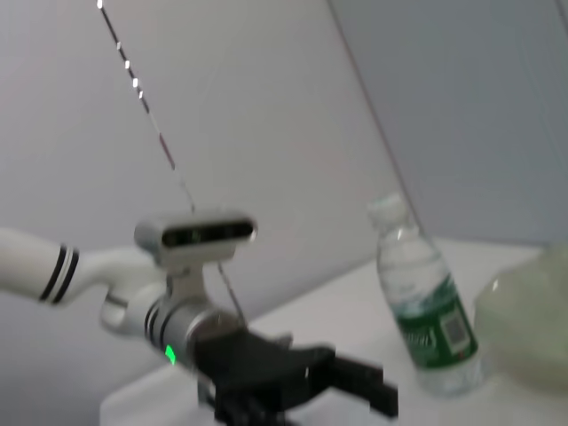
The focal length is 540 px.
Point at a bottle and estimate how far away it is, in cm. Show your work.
Location: (417, 281)
Endpoints: (384, 199), (461, 393)
Apparent size = √((461 - 384)² + (393 - 199)²) = 209 px
Physical size ≈ 17.5 cm
Distance from the camera = focal length · physical size / apparent size = 540 · 17.5 / 209 = 45.2 cm
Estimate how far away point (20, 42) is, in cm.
79.1
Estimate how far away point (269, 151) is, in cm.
89.9
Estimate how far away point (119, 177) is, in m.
0.840
